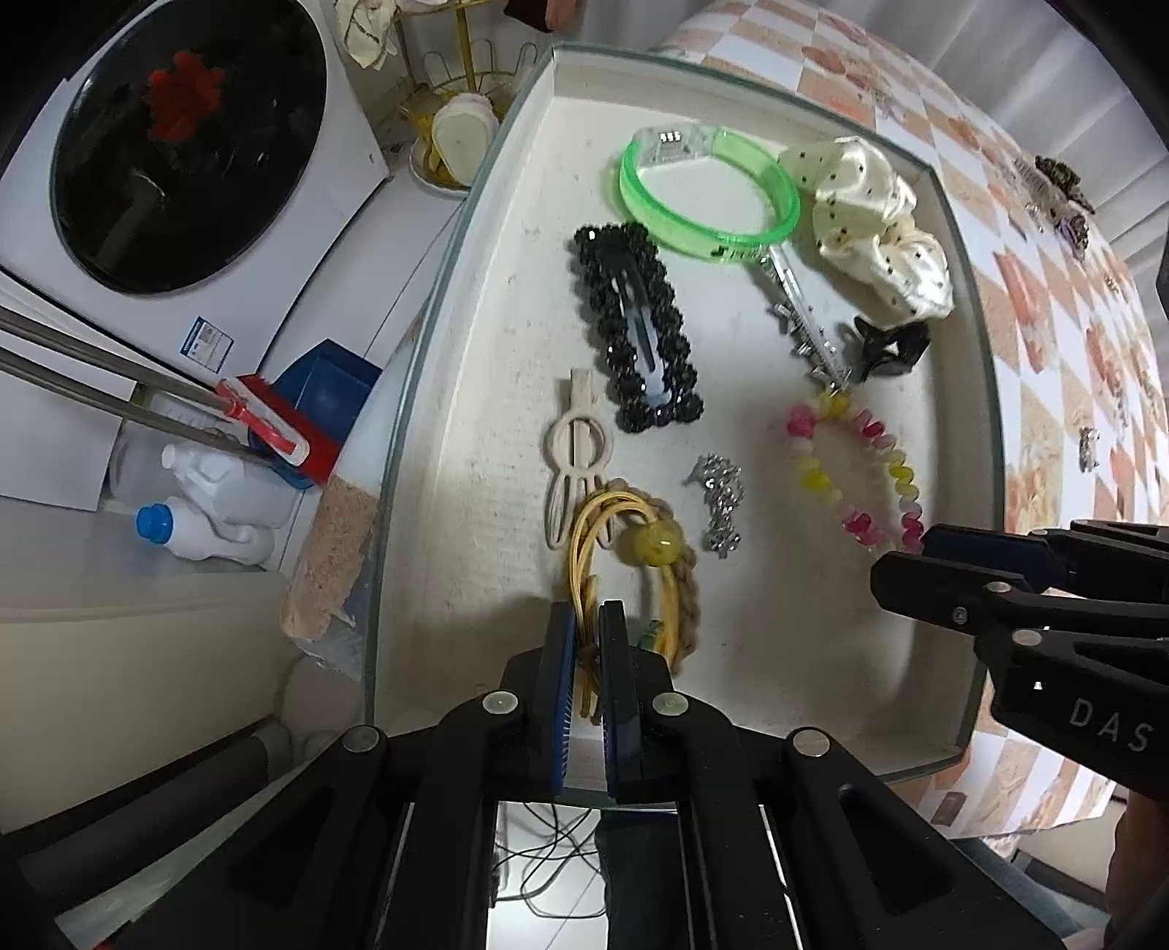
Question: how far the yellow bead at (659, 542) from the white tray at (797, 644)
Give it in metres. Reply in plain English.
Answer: That's roughly 0.066 meters.

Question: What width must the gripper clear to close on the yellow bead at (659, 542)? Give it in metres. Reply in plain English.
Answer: Maybe 0.016 meters.

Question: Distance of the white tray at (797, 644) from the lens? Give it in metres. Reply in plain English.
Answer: Roughly 0.141 meters from the viewpoint.

